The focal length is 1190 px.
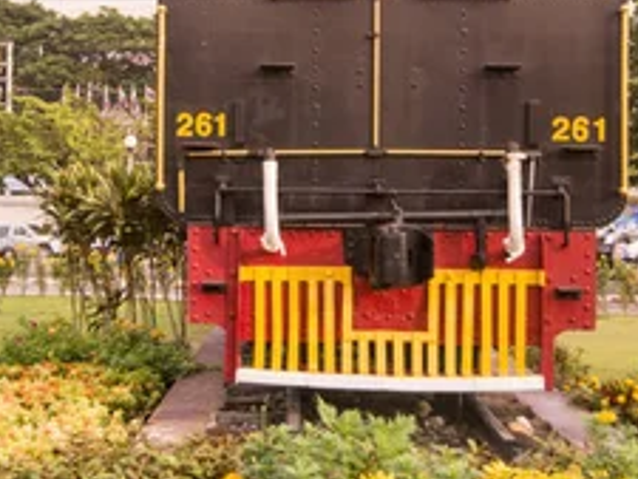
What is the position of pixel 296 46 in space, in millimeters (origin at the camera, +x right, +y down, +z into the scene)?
(-154, -1289, 7933)

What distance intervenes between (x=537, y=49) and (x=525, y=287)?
5.12 feet

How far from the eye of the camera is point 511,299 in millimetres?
7951

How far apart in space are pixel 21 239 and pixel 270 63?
119 feet

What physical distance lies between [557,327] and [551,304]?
0.50 feet

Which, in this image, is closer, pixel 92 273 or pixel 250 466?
pixel 250 466

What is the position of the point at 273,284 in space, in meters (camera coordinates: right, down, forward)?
(-0.30, 0.29, 7.73)

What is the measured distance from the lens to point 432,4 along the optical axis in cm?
798

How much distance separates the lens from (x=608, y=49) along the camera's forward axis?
7955mm

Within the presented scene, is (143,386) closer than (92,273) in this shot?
Yes

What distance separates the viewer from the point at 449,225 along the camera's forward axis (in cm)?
796

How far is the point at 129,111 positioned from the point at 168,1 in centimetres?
4967

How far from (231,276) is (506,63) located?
2271 mm

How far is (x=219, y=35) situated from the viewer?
789 centimetres

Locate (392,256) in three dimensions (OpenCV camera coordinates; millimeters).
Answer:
(439, 99, 7409)

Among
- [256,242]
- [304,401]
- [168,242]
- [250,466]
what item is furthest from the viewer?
[168,242]

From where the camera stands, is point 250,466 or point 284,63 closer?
point 250,466

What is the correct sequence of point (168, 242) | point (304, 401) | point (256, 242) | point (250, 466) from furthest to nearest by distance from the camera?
point (168, 242), point (304, 401), point (256, 242), point (250, 466)

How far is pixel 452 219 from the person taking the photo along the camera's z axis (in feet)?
26.0

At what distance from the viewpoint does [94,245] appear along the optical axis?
12.2 m

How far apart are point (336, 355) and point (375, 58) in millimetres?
2006

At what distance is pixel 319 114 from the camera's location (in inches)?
314

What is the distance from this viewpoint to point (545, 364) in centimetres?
777
